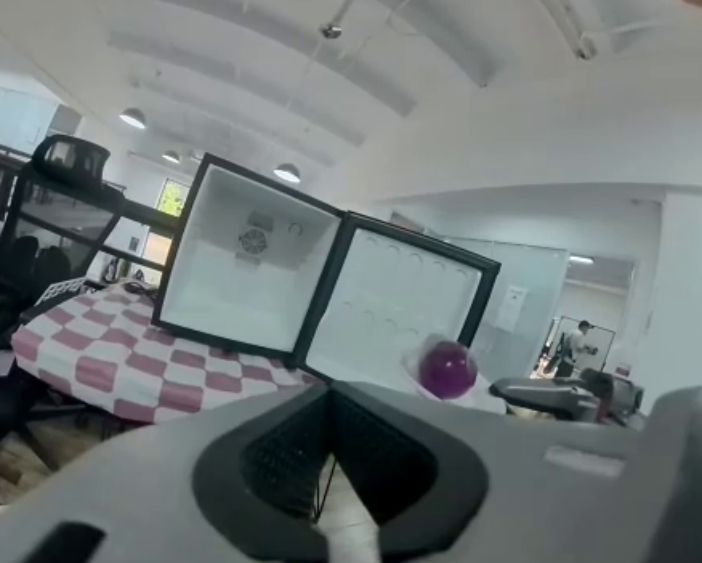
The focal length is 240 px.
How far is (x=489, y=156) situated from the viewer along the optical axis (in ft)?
7.002

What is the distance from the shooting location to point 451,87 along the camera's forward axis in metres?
2.541

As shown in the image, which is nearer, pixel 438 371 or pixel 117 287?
pixel 438 371

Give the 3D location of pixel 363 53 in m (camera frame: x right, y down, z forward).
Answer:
(0.237, -2.865, 2.359)

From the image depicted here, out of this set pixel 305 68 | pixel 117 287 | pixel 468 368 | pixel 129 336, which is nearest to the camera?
pixel 468 368

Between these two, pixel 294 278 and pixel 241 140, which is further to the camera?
pixel 241 140

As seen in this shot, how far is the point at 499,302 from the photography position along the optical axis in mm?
3646

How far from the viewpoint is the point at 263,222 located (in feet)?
2.555

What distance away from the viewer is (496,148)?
6.814 feet

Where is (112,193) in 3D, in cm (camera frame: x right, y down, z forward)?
(-85.8, -31.8, 60.2)

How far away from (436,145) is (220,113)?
13.571 ft

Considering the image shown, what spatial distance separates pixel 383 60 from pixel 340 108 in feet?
4.108

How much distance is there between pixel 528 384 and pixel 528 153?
2454mm

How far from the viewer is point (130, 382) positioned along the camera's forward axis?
0.341m

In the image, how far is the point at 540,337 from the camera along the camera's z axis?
296.6cm

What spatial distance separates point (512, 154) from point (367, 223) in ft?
7.273

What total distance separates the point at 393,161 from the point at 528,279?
108.60 inches

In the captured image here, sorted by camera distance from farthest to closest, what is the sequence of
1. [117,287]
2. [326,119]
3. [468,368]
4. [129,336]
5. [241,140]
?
[241,140] > [326,119] > [117,287] > [129,336] > [468,368]

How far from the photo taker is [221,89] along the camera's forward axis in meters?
3.129

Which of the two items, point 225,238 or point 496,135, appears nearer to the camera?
point 225,238

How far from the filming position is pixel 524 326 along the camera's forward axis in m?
3.201

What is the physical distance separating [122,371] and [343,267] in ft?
1.849

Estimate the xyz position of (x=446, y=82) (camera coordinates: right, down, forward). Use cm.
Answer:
(129.7, -251.4, 249.2)
